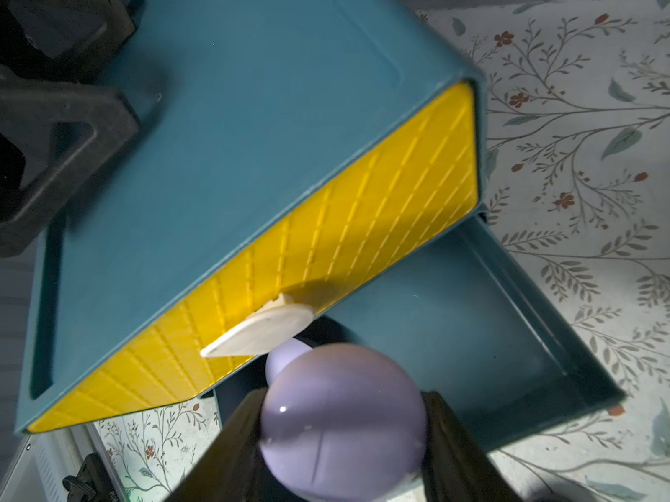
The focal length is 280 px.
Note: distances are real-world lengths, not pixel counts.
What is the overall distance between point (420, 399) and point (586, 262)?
0.217 m

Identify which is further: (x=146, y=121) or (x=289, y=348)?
(x=289, y=348)

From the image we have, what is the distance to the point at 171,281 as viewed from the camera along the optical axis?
87mm

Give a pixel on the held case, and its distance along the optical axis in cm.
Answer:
[339,434], 7.8 cm

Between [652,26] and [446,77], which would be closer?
[446,77]

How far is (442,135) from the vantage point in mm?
70

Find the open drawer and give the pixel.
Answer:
[567,331]

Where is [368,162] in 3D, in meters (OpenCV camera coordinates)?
(0.008, -0.020, 0.068)

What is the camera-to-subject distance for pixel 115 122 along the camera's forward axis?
108 millimetres

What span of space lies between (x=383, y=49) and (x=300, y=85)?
0.026m

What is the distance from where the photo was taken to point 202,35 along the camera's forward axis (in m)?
0.118

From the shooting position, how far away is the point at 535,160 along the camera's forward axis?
24.7cm

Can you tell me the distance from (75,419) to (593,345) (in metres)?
0.305

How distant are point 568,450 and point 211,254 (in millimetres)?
263

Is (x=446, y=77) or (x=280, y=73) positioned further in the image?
(x=280, y=73)

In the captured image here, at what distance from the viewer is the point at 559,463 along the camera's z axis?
19.4 cm

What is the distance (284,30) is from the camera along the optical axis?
0.092 meters

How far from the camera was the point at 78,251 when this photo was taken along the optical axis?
0.417 feet

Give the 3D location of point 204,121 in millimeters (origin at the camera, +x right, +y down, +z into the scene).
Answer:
(-47, -43, 103)
